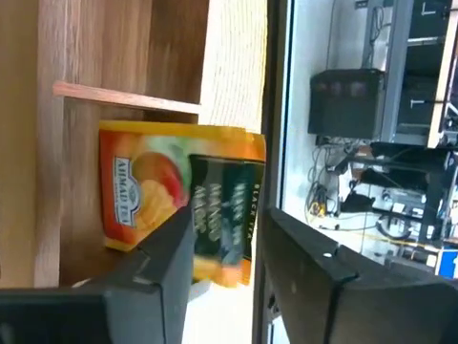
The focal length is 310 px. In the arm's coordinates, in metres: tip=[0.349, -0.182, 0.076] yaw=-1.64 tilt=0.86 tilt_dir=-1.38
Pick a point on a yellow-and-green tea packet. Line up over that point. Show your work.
Yellow-and-green tea packet: pixel (177, 196)
Where the gripper would land: (202, 214)
Offset right in the picture ≈ 0.001 m
Offset up in the picture ≈ 0.005 m
Picture right, in the arm's axes = (cos(yaw), sin(yaw)) = (cos(-1.64), sin(-1.64)) = (-0.069, -0.998)
Picture up, in the arm's axes = (-sin(yaw), cos(yaw)) = (0.998, -0.069)
Move = offset right × picture right + offset up × picture up = 0.001 × (-0.069, -0.998) + 0.005 × (0.998, -0.069) = (0.005, -0.001) m
New position = tip + move = (0.349, -0.182) + (0.005, -0.001) = (0.354, -0.183) m
Distance to move = √(0.005² + (-0.001)²) = 0.005 m
Lined up before the move (within 0.02 m)? 0.005 < 0.02, so yes
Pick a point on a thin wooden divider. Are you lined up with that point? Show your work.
Thin wooden divider: pixel (126, 96)
Where the gripper would land: (202, 214)
Offset right in the picture ≈ -0.019 m
Offset up in the picture ≈ 0.044 m
Picture right, in the arm's axes = (cos(yaw), sin(yaw)) = (cos(-1.64), sin(-1.64)) = (-0.069, -0.998)
Picture up, in the arm's axes = (-sin(yaw), cos(yaw)) = (0.998, -0.069)
Move = offset right × picture right + offset up × picture up = -0.019 × (-0.069, -0.998) + 0.044 × (0.998, -0.069) = (0.045, 0.016) m
New position = tip + move = (0.349, -0.182) + (0.045, 0.016) = (0.394, -0.166) m
Distance to move = √(0.045² + 0.016²) = 0.048 m
Lined up (within 0.02 m)? 0.048 ≥ 0.02, so no
